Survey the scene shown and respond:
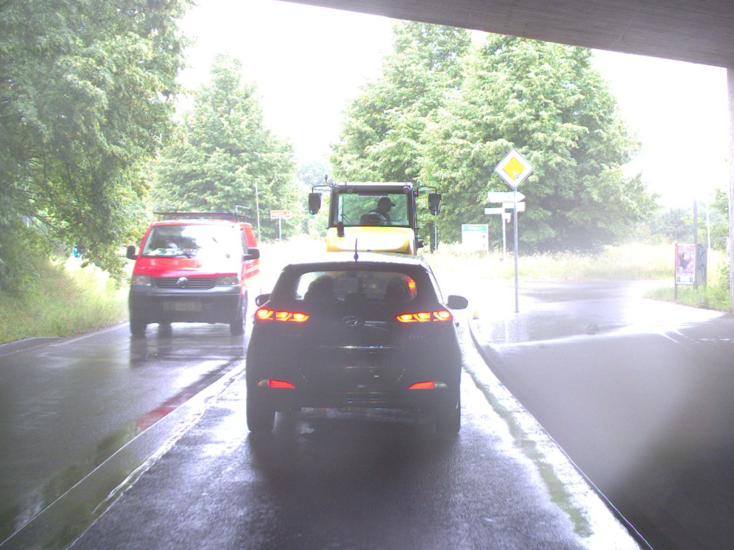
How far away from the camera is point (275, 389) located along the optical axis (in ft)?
40.6

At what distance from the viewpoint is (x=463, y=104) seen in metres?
64.1

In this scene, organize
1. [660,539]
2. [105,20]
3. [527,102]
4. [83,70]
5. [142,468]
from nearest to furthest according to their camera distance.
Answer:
[660,539] < [142,468] < [83,70] < [105,20] < [527,102]

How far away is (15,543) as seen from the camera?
28.2 ft

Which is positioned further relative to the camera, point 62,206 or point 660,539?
point 62,206

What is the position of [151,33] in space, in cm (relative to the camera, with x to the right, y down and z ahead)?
(-393, -436, 2953)

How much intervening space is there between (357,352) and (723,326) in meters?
14.5

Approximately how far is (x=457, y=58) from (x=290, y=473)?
61.5 meters

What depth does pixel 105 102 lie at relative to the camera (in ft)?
83.7

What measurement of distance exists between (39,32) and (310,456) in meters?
17.1

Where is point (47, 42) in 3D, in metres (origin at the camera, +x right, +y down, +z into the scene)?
(-6.38, -4.60, 32.40)

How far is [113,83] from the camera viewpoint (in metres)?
26.6

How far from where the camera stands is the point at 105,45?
2764 centimetres

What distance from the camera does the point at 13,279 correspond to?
32.2 meters

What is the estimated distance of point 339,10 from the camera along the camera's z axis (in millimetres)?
22373

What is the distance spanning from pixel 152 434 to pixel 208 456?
1.13 m

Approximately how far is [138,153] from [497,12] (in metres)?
8.68

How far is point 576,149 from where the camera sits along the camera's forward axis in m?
59.9

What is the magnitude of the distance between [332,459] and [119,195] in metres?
20.3

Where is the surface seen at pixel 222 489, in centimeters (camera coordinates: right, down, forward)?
(-92, 136, 1034)

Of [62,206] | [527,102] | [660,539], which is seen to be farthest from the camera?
[527,102]

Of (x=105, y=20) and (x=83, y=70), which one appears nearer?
(x=83, y=70)

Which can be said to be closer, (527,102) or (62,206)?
(62,206)
